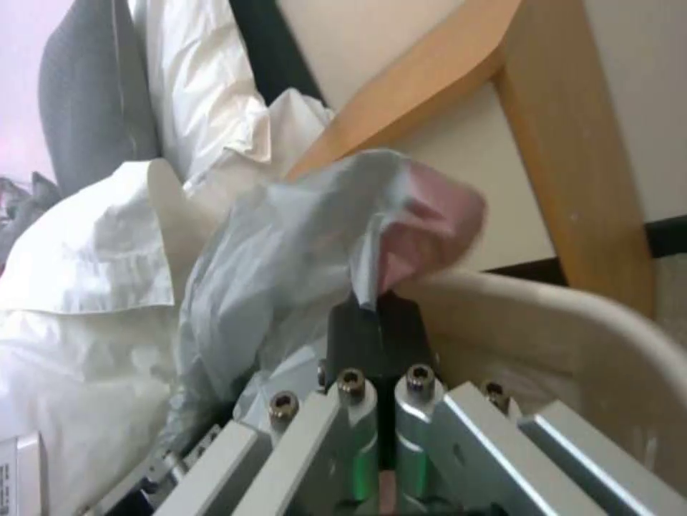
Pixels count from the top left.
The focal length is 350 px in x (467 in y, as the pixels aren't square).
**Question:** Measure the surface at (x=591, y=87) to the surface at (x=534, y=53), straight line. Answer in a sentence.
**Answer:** The distance from the surface at (x=591, y=87) to the surface at (x=534, y=53) is 19.3 cm.

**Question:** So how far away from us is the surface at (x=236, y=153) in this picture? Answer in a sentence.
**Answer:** The surface at (x=236, y=153) has a depth from the camera of 62.6 cm.

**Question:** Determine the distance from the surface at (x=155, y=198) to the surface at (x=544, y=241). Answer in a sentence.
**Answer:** The distance separating the surface at (x=155, y=198) and the surface at (x=544, y=241) is roughly 38.3 cm.

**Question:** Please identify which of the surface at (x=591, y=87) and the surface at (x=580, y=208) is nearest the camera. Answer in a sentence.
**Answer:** Measured from the camera, the closer of the surface at (x=591, y=87) and the surface at (x=580, y=208) is the surface at (x=580, y=208).

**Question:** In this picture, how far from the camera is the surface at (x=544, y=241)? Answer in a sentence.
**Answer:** From where the picture was taken, the surface at (x=544, y=241) is about 33.7 cm away.

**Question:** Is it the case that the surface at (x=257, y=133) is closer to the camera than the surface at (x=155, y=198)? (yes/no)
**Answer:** no

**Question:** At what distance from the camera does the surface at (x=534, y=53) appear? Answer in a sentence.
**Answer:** The surface at (x=534, y=53) is at a depth of 32.3 cm.

